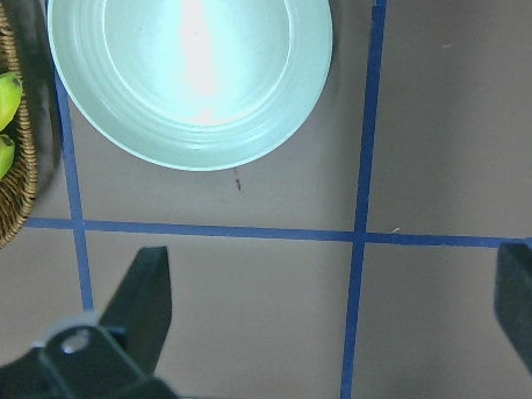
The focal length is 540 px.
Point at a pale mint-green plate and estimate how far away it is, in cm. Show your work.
Location: (192, 22)
Endpoints: (48, 27), (331, 27)
Size in pixels = 331 − 48 = 283 px
True size ≈ 19.5 cm
Distance = focal length × true size / size in pixels = 540 × 19.5 / 283 = 37.2 cm
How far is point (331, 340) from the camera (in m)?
0.495
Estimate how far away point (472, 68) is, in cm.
39.9
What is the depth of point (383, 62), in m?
0.400
